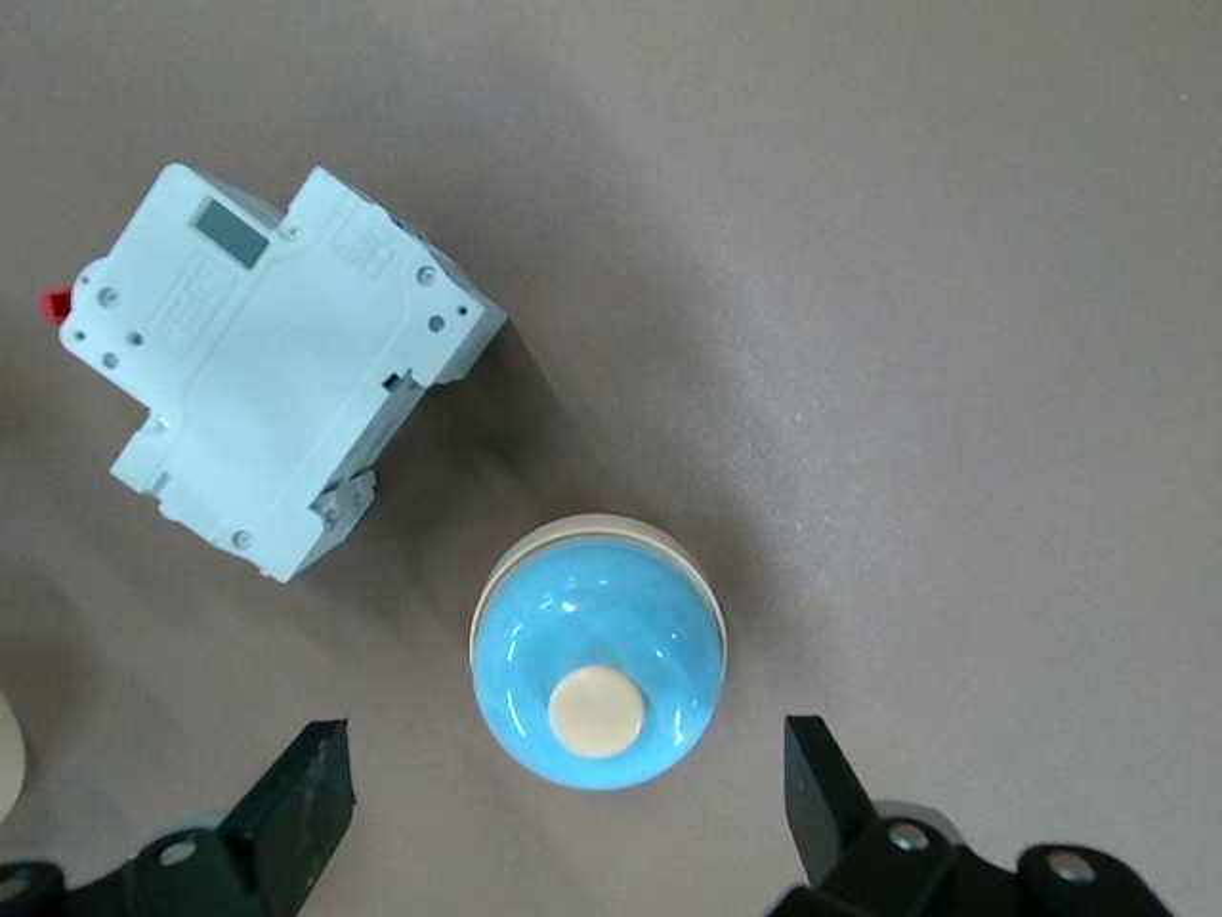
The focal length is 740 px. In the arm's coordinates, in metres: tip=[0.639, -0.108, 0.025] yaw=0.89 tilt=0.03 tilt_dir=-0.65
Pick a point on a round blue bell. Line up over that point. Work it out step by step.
Round blue bell: pixel (598, 656)
Where the gripper would land: (566, 730)
Error right in the image ≈ 0.008 m
Error up in the image ≈ 0.021 m
Image right, in the arm's axes = (cos(yaw), sin(yaw)) = (cos(0.89), sin(0.89)) = (0.629, 0.777)
Image up, in the arm's axes = (-sin(yaw), cos(yaw)) = (-0.777, 0.629)
Move = error right × image right + error up × image up = 0.008 × (0.629, 0.777) + 0.021 × (-0.777, 0.629) = (-0.011, 0.019) m
Target = tip + move = (0.639, -0.108) + (-0.011, 0.019) = (0.628, -0.089) m
Length of the move = √((-0.011)² + 0.019²) = 0.022 m
Lined up already (within 0.02 m)? 0.022 ≥ 0.02, so no
